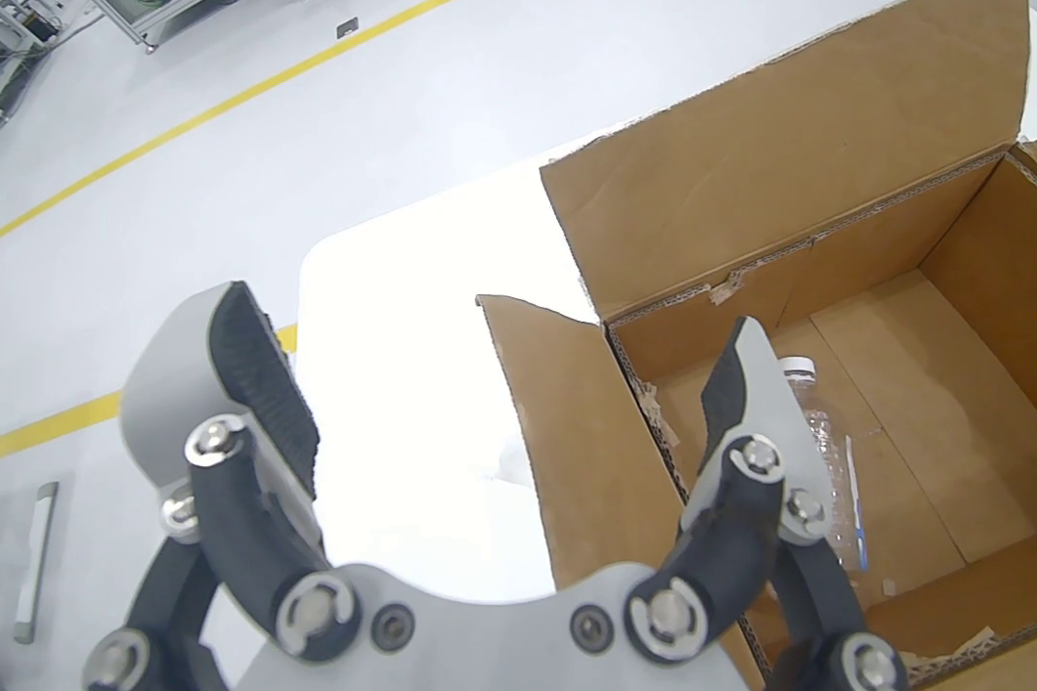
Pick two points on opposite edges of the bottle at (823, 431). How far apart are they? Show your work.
Physical size ≈ 15.5 cm
Opposite edges: (803, 357), (861, 569)
Apparent size = sqrt((861 - 803)^2 + (569 - 357)^2) = 220 px
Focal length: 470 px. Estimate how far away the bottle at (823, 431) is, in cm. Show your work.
Distance = focal length * physical size / apparent size = 470 * 15.5 / 220 = 33.1 cm
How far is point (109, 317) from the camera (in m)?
1.77
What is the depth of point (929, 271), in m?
0.40
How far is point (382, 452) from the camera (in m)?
0.51
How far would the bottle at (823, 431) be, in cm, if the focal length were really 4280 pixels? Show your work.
Distance = focal length * physical size / apparent size = 4280 * 15.5 / 220 = 301.5 cm
